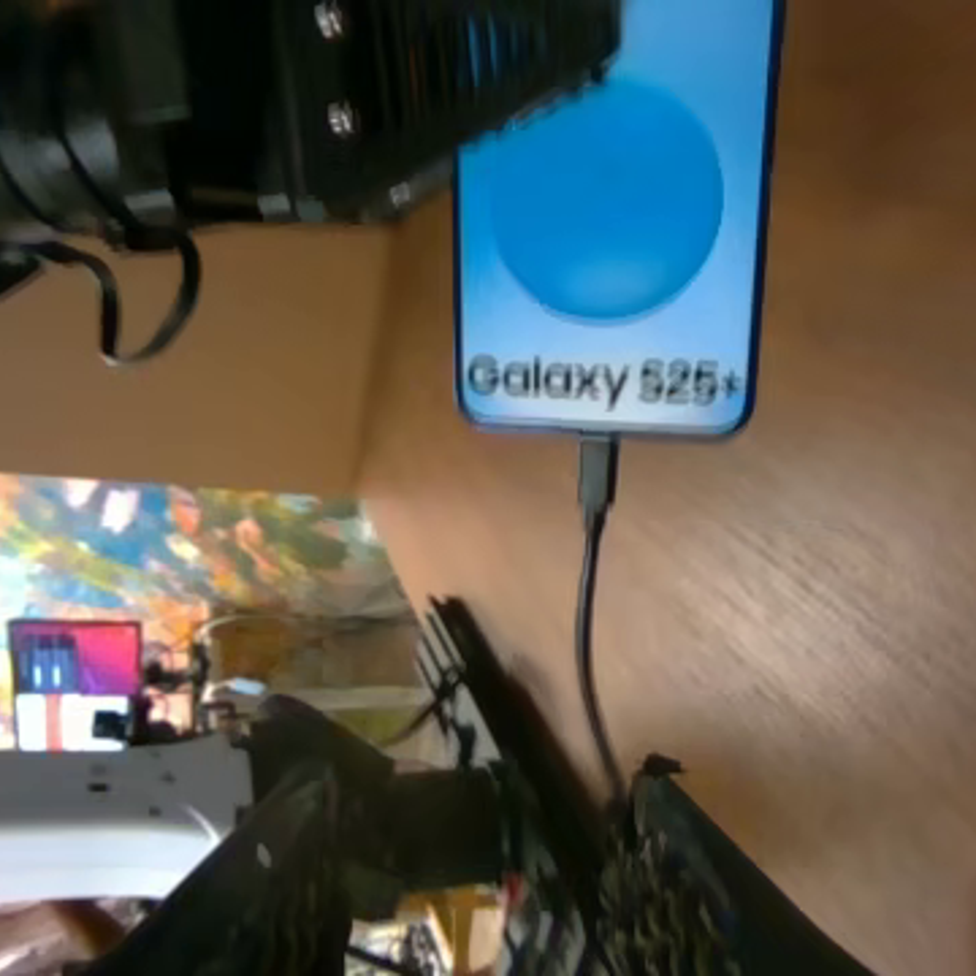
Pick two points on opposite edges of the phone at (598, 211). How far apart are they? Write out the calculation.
Physical span ≈ 7.4 cm
Opposite edges: (457, 203), (766, 221)
Span in the image = √((766 - 457)² + (221 - 203)²) = 310 px
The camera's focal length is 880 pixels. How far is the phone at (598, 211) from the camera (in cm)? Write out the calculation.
Distance = focal length × physical span / span in the image = 880 × 7.4 / 310 = 21.0 cm
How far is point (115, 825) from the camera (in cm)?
37.2
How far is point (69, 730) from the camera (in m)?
2.42
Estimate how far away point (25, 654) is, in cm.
236.7
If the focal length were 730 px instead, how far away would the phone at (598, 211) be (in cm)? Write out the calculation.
Distance = focal length × physical span / span in the image = 730 × 7.4 / 310 = 17.4 cm
